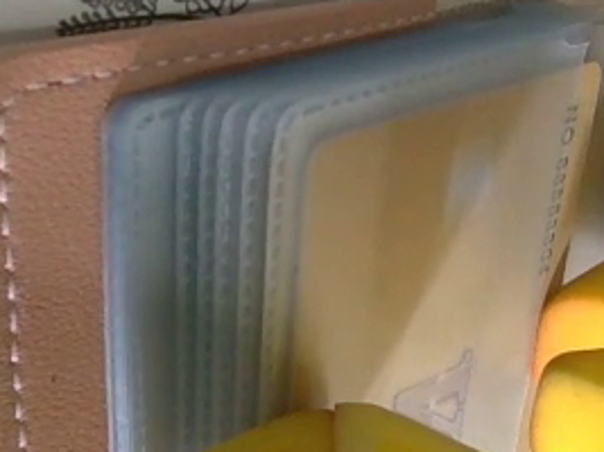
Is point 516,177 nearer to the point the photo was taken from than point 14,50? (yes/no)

no

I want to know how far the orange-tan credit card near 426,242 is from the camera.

9.9 centimeters

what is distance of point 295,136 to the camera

7.8 centimeters

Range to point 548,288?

12.6 centimeters

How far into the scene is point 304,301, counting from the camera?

8.7 centimeters

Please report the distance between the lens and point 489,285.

11.3 centimeters

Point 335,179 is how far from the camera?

8.4 centimeters

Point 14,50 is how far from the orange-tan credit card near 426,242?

5.0 centimeters

